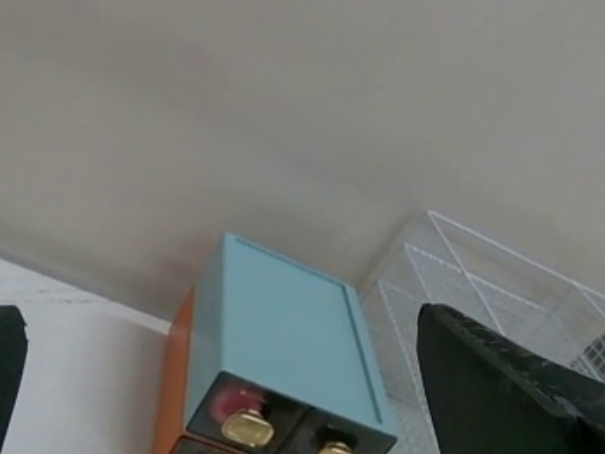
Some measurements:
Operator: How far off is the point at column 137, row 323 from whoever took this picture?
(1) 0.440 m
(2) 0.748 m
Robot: 2
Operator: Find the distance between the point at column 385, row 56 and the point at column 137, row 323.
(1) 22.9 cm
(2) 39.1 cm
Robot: 2
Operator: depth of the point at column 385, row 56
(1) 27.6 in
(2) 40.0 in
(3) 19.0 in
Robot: 1
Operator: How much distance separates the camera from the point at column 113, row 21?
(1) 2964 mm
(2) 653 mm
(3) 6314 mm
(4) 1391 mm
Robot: 2
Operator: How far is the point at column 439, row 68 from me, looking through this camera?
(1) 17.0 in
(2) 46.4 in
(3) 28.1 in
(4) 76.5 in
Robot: 3
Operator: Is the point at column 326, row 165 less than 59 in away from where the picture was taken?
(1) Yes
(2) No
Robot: 1
